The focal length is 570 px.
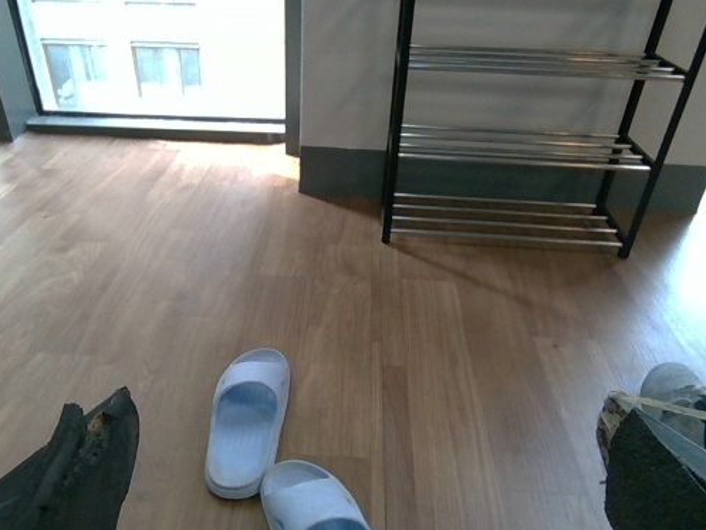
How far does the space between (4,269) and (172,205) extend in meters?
0.386

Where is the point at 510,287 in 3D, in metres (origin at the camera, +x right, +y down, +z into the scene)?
(0.283, 0.042, 1.043)

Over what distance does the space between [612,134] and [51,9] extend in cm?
161.0

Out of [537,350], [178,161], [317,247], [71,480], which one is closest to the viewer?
[71,480]

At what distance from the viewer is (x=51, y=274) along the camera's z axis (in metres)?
1.024

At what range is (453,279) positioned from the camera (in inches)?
41.59

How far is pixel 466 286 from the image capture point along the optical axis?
1.040m

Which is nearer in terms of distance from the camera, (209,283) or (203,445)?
(203,445)

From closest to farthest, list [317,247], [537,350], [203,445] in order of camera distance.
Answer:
[203,445]
[537,350]
[317,247]

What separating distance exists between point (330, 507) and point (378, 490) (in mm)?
121

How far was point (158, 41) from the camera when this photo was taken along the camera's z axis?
67.98 inches

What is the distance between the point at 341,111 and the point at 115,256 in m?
0.571

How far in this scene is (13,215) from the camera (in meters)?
1.224

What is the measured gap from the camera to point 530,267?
3.630 feet

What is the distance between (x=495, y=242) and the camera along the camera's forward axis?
1.185 meters

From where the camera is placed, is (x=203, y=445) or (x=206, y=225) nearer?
(x=203, y=445)

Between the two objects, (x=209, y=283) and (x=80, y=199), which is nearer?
(x=209, y=283)

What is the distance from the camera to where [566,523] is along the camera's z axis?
653mm

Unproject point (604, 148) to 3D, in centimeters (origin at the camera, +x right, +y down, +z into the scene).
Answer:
(55.4, -25.6, 130.5)

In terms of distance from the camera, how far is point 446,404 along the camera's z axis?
0.790 m

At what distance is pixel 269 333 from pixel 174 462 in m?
0.270

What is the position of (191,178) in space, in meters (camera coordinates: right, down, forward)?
(-0.411, -0.219, 1.422)

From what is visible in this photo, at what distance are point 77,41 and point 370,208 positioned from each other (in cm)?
114.3
